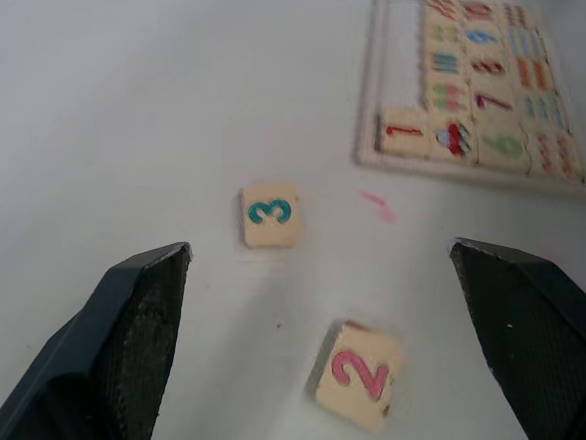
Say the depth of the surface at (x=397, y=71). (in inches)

Roughly 10.4 in.

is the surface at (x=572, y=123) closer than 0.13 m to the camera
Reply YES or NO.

NO.

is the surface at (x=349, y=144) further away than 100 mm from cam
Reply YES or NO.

YES.

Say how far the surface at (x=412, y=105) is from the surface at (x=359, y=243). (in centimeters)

Just about 10.7 cm.

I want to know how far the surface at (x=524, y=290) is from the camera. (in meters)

I'd estimate 0.074 m.

